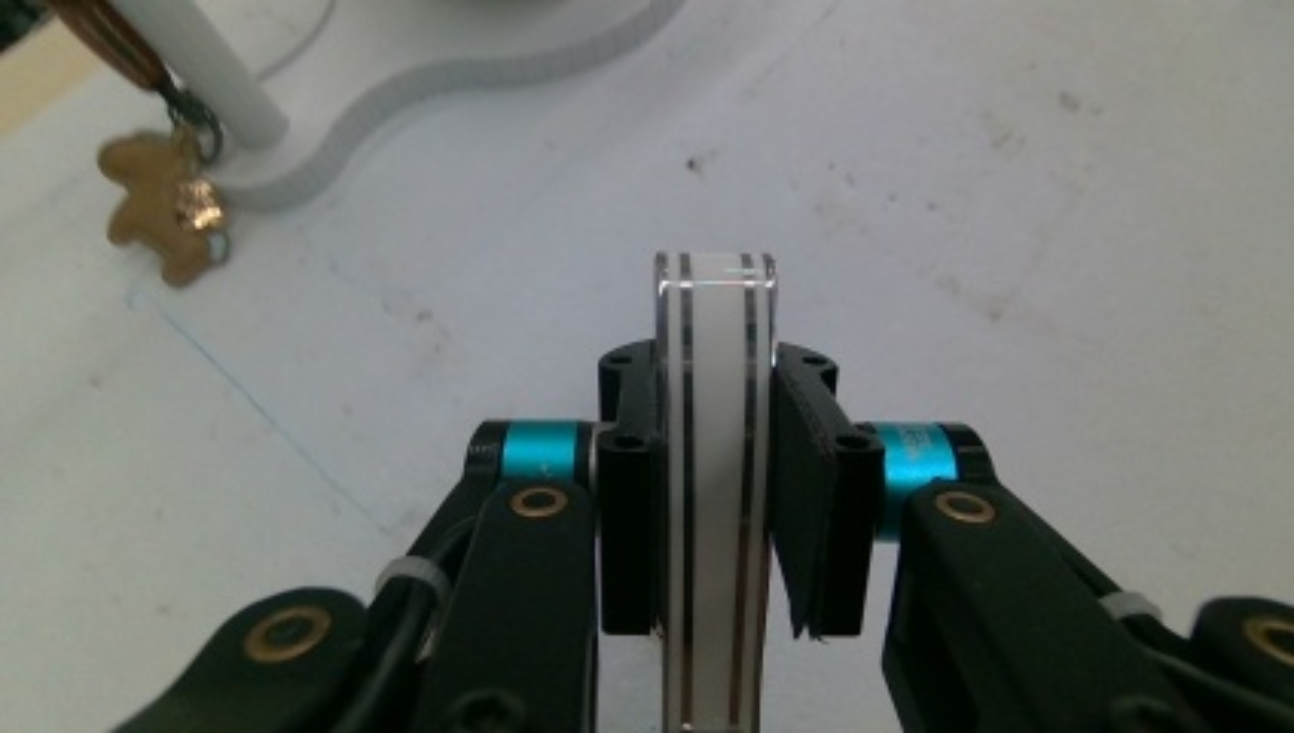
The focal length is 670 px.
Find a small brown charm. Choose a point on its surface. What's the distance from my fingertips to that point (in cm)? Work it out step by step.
Where the fingertips would meet: at (703, 410), depth ≈ 11.4 cm
Small brown charm: at (169, 218), depth ≈ 24.3 cm
Ahead = object depth − fingertip depth = 24.3 − 11.4 = 12.9 cm
Right of the fingertips ≈ -18.7 cm
Down from the fingertips ≈ -6.2 cm
Straight-line distance = √(ahead² + right² + down²) = √(12.9² + (-18.7)² + (-6.2)²) = 23.5 cm
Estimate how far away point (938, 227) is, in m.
0.236
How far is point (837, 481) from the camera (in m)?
0.075
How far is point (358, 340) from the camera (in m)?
0.235
